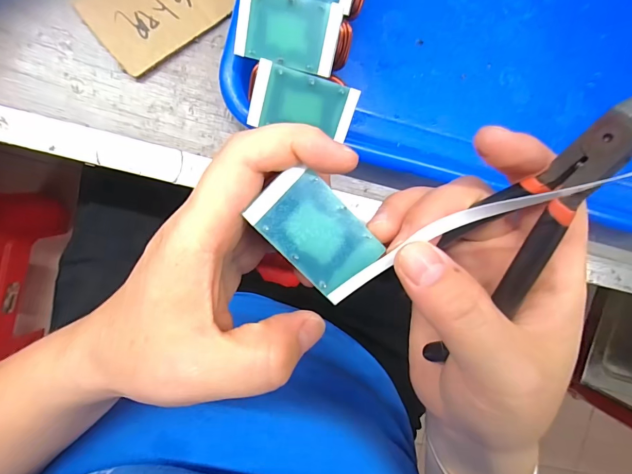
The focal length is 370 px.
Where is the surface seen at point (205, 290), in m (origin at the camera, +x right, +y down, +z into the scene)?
(-0.038, 0.018, 0.127)

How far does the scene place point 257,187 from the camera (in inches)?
5.12

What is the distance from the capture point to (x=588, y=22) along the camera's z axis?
9.55 inches

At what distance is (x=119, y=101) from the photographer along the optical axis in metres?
0.221

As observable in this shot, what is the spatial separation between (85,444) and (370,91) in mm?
273

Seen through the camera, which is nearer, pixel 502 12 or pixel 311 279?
pixel 311 279

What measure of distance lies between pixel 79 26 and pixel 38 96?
0.154 ft

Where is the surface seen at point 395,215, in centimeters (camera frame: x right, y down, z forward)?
(3.1, -0.8, 14.4)

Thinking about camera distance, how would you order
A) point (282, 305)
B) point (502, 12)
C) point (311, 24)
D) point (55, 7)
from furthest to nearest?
point (282, 305) > point (502, 12) > point (55, 7) > point (311, 24)

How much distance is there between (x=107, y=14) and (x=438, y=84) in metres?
0.201

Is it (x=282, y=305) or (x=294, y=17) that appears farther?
(x=282, y=305)

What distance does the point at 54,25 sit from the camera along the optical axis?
0.707 feet

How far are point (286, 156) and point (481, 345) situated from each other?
88 millimetres

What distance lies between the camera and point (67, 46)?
8.53 inches

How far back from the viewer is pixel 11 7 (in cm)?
21.2

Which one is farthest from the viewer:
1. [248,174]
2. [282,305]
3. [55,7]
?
[282,305]

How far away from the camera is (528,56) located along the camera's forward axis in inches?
9.43

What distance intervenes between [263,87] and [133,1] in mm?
111

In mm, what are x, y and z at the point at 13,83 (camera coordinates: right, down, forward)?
(-174, -88, 216)

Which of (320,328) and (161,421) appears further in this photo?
(161,421)

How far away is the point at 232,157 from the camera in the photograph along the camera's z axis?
4.85 inches

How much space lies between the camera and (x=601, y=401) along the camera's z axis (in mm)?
552
